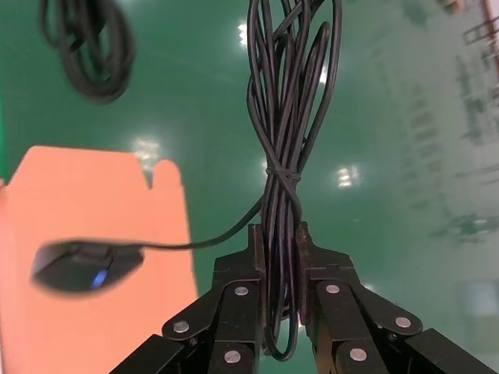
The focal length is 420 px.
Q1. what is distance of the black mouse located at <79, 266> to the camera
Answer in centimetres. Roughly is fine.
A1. 47 centimetres

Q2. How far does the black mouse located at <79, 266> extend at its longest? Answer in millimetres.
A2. 120 millimetres

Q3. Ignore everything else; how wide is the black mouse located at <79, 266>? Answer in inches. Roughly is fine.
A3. 2 inches

